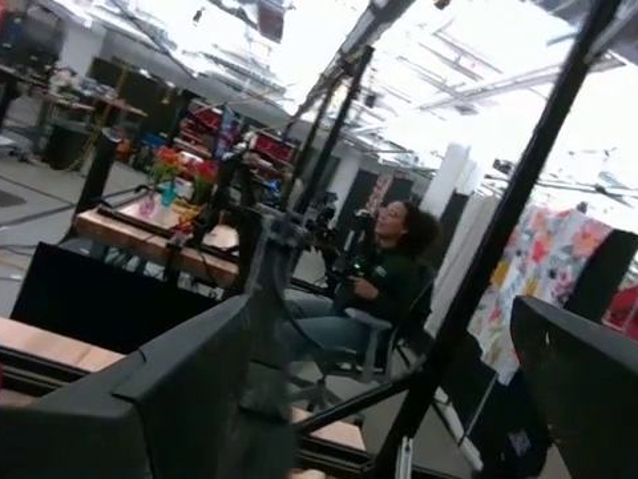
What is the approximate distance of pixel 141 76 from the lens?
504.5 cm

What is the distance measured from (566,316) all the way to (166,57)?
5.65m

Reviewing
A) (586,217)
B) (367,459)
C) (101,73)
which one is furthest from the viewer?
(101,73)

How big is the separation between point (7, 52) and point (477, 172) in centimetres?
526.9

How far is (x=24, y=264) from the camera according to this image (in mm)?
3018

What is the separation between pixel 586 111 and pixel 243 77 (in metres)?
3.62

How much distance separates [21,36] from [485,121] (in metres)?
5.17

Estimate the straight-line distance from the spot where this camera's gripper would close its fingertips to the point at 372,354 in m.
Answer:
2.30

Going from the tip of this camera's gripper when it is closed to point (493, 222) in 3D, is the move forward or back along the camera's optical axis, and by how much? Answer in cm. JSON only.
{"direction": "forward", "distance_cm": 59.4}

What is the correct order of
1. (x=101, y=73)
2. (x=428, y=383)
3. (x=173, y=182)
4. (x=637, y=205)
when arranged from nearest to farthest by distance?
1. (x=428, y=383)
2. (x=173, y=182)
3. (x=637, y=205)
4. (x=101, y=73)

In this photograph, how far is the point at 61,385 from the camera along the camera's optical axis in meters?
0.69

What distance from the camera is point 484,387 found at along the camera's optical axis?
3.03 metres

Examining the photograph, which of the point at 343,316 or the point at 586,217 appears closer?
the point at 343,316

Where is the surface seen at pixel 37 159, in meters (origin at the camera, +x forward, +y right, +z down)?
(5.257, -3.291, -0.944)

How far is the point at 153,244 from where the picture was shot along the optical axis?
1.69 m

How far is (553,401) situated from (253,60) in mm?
5456

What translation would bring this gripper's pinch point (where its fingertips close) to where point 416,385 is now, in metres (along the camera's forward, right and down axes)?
(0.628, 0.153, 0.233)

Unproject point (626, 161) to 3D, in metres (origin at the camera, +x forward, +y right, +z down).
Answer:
(3.494, 2.634, -0.668)

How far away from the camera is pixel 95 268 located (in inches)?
63.94

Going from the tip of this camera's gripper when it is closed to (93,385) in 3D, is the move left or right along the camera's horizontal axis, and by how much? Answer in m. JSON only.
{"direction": "left", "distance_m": 0.050}

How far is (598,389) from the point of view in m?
0.07

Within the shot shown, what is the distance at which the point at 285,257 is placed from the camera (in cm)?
50.6

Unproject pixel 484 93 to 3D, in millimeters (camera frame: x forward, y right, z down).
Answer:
(4497, 1772, -1558)

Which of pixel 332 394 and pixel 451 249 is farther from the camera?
pixel 451 249

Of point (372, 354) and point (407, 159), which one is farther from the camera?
point (407, 159)

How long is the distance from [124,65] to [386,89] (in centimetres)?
298.4

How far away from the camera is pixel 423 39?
427.7 cm
